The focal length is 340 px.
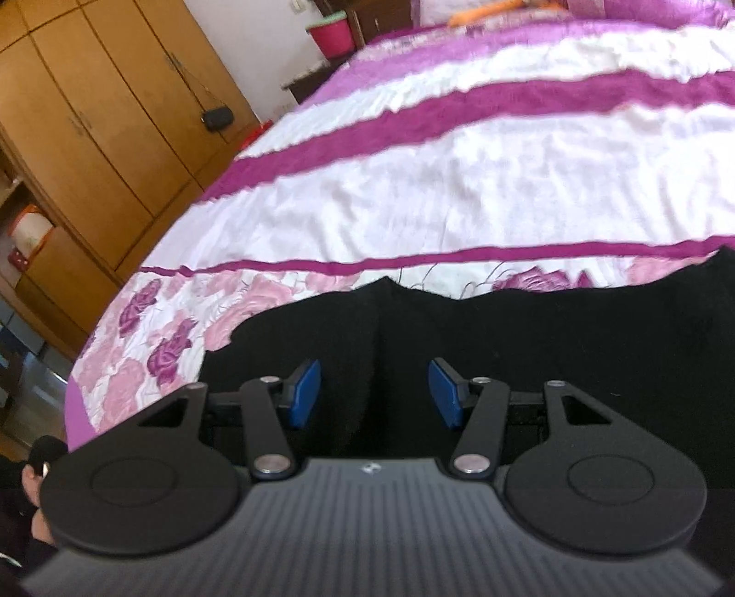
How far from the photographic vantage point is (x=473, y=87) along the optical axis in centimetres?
47.9

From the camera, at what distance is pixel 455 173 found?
31.1 centimetres

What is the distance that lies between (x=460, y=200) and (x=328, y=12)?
2.063m

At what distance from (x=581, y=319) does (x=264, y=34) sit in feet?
8.318

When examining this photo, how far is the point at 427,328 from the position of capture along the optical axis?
0.216 meters

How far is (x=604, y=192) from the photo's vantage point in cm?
22.0

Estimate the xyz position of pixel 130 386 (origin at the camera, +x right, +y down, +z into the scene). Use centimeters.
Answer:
(-29.8, 12.8, 32.8)

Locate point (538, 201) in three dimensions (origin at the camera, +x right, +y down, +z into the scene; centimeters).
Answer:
(13.3, -6.6, 24.7)

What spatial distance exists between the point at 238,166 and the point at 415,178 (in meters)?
0.619

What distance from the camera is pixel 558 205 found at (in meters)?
0.235

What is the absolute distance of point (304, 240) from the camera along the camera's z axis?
1.183 ft

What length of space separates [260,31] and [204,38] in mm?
502

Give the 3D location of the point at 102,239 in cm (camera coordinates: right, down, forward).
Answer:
(-144.9, -22.9, 139.8)

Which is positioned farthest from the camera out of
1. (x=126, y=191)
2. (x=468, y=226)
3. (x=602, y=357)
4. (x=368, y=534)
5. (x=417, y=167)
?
(x=126, y=191)

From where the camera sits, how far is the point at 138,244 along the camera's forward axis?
1.594 meters

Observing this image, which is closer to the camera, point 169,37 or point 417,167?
point 417,167

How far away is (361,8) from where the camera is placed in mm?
1470

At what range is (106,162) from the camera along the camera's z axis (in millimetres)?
1374

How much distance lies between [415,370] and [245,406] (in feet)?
0.439

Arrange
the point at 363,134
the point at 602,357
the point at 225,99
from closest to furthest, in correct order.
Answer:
the point at 602,357 < the point at 363,134 < the point at 225,99

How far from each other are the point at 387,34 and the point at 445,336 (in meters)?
1.770

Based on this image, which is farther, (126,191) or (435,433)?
(126,191)

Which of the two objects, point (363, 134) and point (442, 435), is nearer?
point (442, 435)
